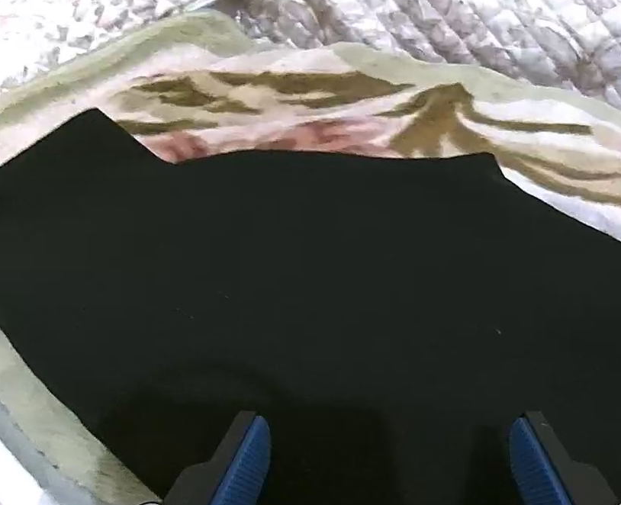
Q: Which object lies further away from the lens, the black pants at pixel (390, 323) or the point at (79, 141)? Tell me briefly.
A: Farther: the point at (79, 141)
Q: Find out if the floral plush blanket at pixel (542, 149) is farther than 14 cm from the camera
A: yep
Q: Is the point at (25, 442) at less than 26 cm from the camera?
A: yep
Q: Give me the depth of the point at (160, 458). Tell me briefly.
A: Roughly 13.8 cm from the viewpoint.
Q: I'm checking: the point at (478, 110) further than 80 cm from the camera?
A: nope
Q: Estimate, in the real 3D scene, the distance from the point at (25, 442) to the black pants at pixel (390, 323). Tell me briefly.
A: The distance is about 15.9 cm.
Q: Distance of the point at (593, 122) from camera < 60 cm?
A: yep
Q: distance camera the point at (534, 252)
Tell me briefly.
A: Depth: 18.8 cm.
